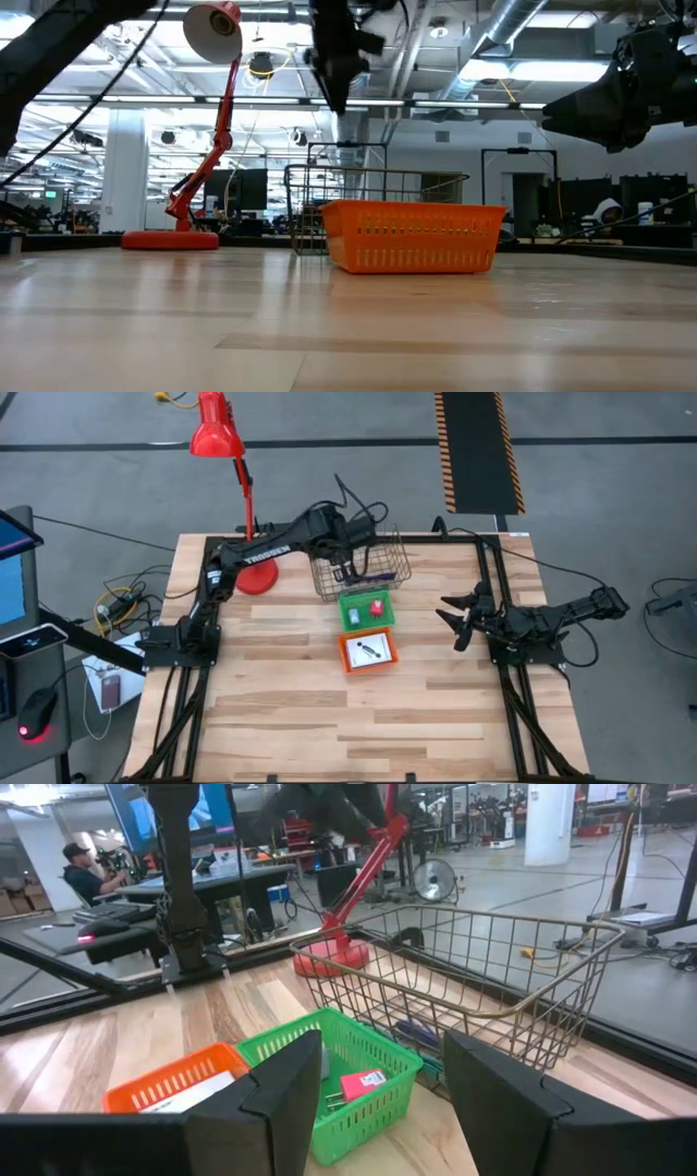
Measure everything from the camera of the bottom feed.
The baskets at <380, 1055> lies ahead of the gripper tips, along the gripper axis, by 199 millimetres.
